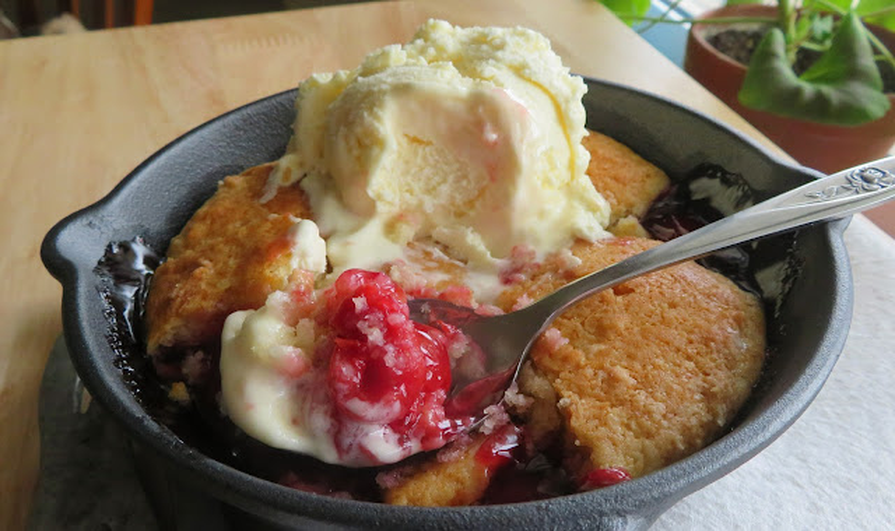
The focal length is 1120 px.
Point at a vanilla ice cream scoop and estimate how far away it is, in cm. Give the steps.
Pixel: (448, 150)
Opposite edges: (294, 153), (582, 147)
Size in the image = √((582 - 294)² + (153 - 147)²) = 288 px
Physical size ≈ 6.7 cm
Distance from the camera = focal length × physical size / size in the image = 1120 × 6.7 / 288 = 26.1 cm
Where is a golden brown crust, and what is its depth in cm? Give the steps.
Pixel: (648, 358)
Opposite edges: (499, 302), (757, 372)
Size in the image = √((757 - 499)² + (372 - 302)²) = 267 px
Physical size ≈ 5.6 cm
Distance from the camera = focal length × physical size / size in the image = 1120 × 5.6 / 267 = 23.5 cm
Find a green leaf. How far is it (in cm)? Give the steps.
Pixel: (821, 83)
Opposite edges: (743, 81), (881, 80)
Size in the image = √((881 - 743)² + (81 - 80)²) = 138 px
Physical size ≈ 4.7 cm
Distance from the camera = focal length × physical size / size in the image = 1120 × 4.7 / 138 = 38.1 cm
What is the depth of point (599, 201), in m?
0.27
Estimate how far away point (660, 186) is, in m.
0.29
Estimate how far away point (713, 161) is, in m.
0.28
